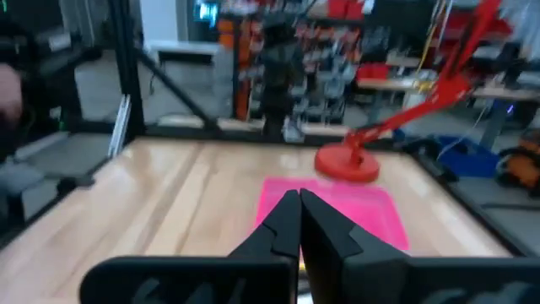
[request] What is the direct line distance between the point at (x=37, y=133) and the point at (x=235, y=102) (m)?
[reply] 1.916
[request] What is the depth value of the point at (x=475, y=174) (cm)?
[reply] 236.2
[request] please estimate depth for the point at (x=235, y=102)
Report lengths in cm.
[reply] 255.7
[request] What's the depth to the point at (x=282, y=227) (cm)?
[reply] 7.1
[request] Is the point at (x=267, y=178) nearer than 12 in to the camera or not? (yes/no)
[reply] no
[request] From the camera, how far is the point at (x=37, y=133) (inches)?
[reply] 27.9
